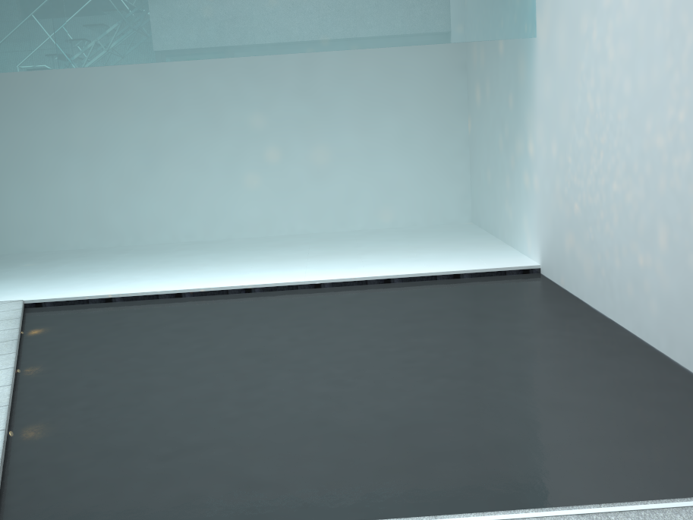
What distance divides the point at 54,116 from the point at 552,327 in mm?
5458

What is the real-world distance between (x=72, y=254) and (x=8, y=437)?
171 inches

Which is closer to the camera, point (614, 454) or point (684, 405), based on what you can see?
point (614, 454)

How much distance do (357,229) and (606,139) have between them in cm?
376

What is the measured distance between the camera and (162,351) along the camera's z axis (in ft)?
11.8

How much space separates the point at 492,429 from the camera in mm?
2448

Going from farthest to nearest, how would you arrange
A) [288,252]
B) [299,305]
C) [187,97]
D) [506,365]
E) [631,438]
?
[187,97] → [288,252] → [299,305] → [506,365] → [631,438]

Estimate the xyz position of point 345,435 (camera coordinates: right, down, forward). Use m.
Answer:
(0.00, 0.64, 2.47)

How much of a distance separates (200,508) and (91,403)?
3.65 ft

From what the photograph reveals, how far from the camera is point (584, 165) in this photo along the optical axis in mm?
3863

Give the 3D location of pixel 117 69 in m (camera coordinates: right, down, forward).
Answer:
(-2.30, -1.91, 6.69)

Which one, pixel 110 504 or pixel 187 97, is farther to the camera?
pixel 187 97

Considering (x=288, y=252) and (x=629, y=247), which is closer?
(x=629, y=247)

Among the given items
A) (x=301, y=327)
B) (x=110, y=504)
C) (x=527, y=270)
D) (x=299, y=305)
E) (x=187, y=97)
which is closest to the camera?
(x=110, y=504)

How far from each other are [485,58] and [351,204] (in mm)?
1986

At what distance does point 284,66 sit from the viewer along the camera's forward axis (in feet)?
22.1

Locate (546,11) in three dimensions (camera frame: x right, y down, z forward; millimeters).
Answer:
(1286, -1593, 4299)

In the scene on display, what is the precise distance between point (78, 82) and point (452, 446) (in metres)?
5.86

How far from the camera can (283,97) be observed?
679 cm

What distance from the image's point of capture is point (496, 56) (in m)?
5.62

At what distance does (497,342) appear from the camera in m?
3.39

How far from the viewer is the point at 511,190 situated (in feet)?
17.8

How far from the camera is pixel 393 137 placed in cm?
690
